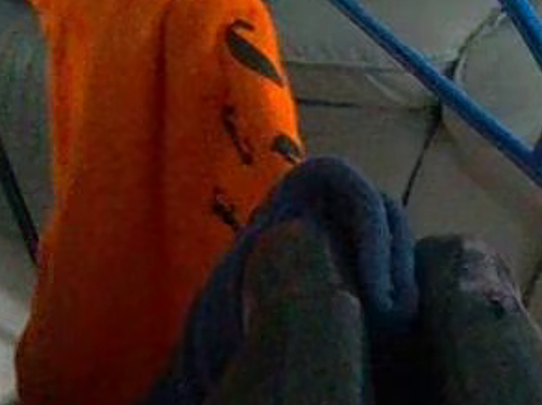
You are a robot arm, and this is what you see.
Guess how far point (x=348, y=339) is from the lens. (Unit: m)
Approx. 0.067 m.
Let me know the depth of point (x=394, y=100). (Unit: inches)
Approx. 28.0 in.
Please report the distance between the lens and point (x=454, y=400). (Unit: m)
Approx. 0.063 m.
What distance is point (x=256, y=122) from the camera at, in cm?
Approx. 24.7 cm.
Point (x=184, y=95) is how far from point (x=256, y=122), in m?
Approx. 0.030 m.
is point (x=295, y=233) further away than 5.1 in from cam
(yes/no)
No.
